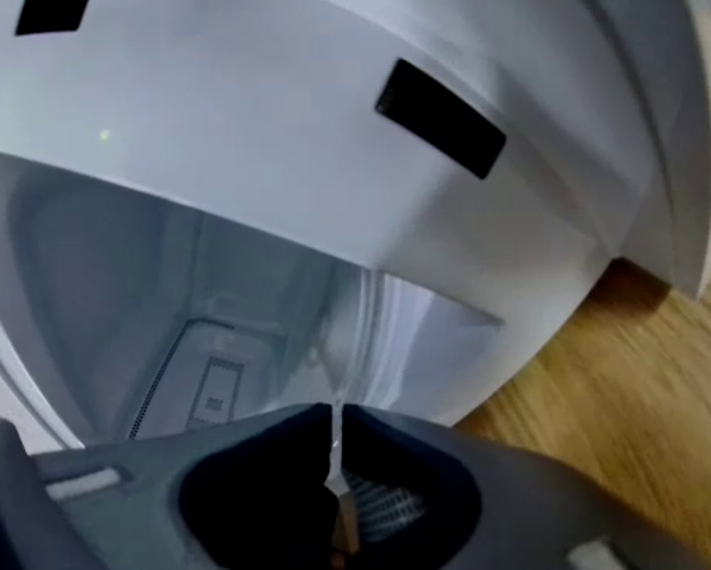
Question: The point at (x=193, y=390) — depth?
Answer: Around 259 mm.

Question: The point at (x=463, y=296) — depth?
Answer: Around 56 mm.

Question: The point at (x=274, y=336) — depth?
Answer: Around 387 mm.

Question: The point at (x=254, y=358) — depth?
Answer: Around 346 mm.

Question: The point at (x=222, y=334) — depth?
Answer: Around 343 mm.

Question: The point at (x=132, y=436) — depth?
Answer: Around 163 mm.

